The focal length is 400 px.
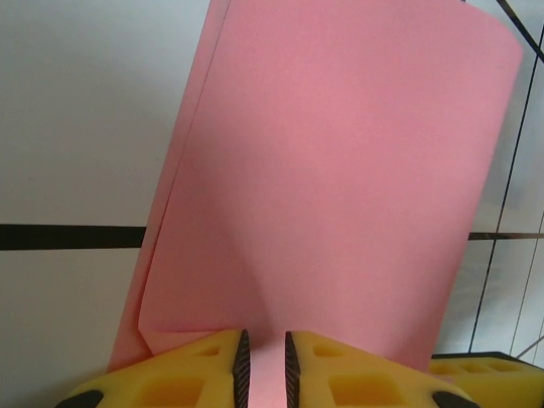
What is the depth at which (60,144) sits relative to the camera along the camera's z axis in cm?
6.0

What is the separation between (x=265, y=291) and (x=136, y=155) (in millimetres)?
44

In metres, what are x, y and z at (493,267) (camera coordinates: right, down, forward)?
(0.126, 0.036, 0.230)

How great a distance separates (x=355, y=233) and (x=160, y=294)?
0.199 ft

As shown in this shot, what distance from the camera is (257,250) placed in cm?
9.0

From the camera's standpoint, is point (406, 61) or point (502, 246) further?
point (502, 246)

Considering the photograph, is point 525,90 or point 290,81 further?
point 525,90

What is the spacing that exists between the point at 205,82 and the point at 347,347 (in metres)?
0.06

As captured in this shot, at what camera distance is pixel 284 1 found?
0.276 ft

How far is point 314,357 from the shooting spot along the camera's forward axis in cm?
7.6

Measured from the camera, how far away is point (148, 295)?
0.247 ft

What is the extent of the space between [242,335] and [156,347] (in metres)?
0.02

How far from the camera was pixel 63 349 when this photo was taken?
66 mm

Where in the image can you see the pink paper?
(344,161)

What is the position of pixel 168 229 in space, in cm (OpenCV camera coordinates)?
(-2.0, 0.5, 7.6)

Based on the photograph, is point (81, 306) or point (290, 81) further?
point (290, 81)

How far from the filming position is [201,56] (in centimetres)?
7.4

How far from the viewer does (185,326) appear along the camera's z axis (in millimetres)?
82
